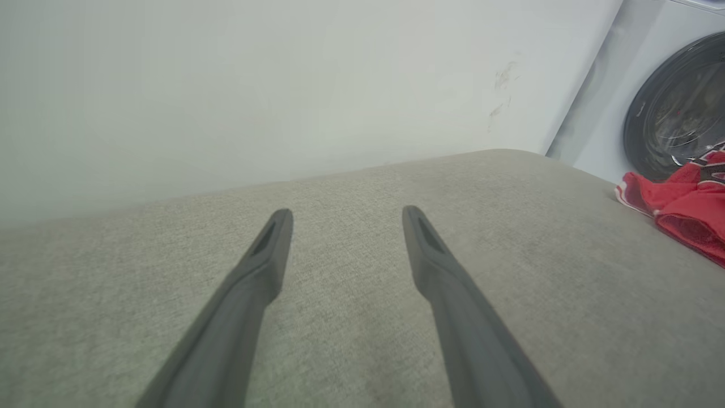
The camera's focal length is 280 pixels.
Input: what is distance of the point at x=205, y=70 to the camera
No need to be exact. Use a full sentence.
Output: By my estimate, the point at x=205, y=70 is 311 millimetres from the camera.
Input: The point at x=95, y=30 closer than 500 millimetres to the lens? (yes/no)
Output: yes
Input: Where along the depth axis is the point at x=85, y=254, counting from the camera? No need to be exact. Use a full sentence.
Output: The picture puts the point at x=85, y=254 at a depth of 165 millimetres.
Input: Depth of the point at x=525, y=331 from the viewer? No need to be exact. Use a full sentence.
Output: Relative to the camera, the point at x=525, y=331 sits at a depth of 153 millimetres.
